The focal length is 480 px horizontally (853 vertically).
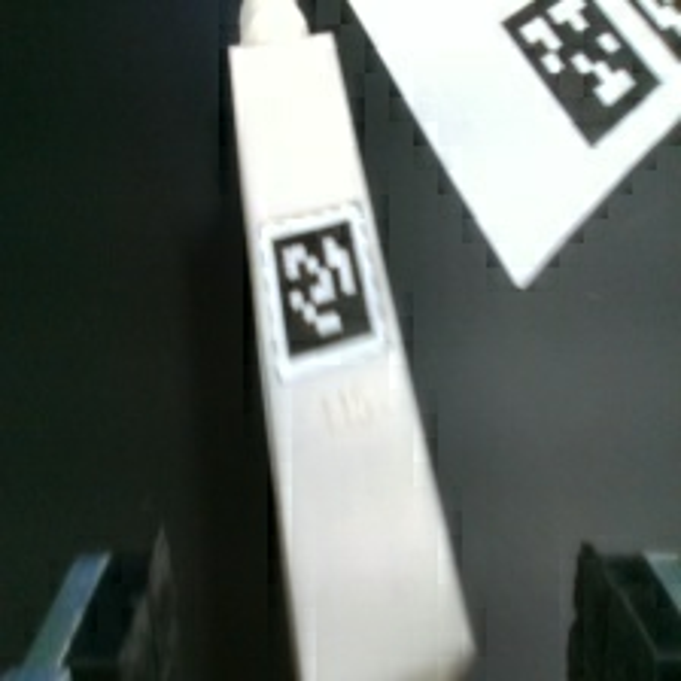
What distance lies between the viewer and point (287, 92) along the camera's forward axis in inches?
5.17

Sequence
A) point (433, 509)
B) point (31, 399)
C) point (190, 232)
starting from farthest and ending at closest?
1. point (190, 232)
2. point (31, 399)
3. point (433, 509)

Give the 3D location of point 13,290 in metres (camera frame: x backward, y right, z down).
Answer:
(-0.141, -0.097, -0.007)

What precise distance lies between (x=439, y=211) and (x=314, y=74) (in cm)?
5.3

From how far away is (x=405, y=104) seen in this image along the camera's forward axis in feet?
0.591

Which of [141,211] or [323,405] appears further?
[141,211]

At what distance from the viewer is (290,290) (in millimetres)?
110

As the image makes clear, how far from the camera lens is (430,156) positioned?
0.172m

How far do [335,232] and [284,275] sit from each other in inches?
0.57

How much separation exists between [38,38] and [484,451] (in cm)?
17.8

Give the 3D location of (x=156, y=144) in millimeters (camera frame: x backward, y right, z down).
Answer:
(-164, -64, -37)

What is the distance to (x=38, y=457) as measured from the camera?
4.90 inches

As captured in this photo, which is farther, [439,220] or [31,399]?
[439,220]

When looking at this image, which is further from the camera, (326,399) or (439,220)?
(439,220)

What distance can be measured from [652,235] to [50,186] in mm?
202

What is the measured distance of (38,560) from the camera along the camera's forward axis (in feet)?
0.380

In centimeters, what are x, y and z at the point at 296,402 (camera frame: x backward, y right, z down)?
(-10.0, -1.0, 0.8)

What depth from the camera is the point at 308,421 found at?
0.324ft

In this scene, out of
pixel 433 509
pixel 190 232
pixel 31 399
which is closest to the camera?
pixel 433 509

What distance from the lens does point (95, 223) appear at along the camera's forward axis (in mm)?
151

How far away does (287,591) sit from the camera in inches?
3.49

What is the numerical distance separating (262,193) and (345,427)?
1.64 inches

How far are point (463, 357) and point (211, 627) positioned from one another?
8.2cm
